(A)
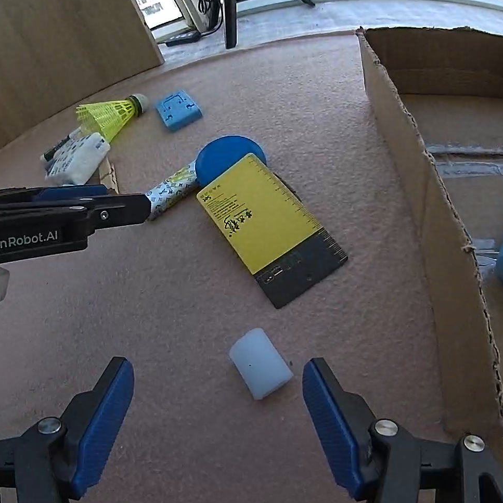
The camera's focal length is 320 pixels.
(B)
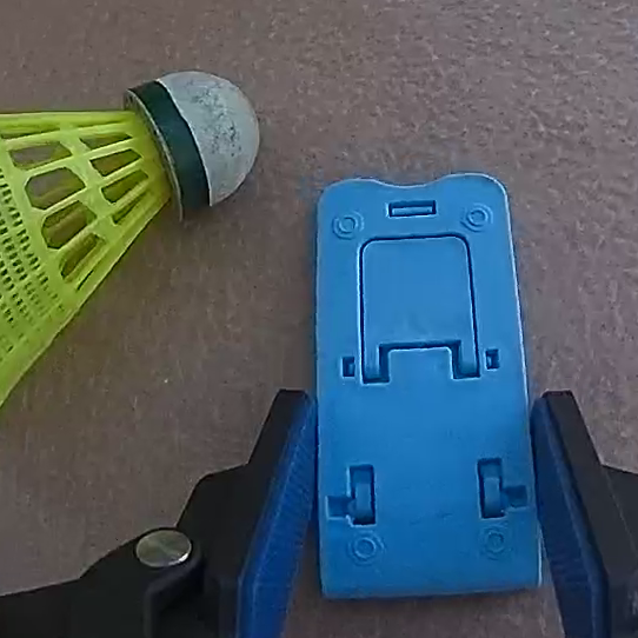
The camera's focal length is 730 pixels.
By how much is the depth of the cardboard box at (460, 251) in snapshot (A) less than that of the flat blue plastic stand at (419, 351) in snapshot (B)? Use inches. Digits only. 1.5
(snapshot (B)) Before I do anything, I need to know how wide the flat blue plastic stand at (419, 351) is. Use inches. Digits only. 1.5
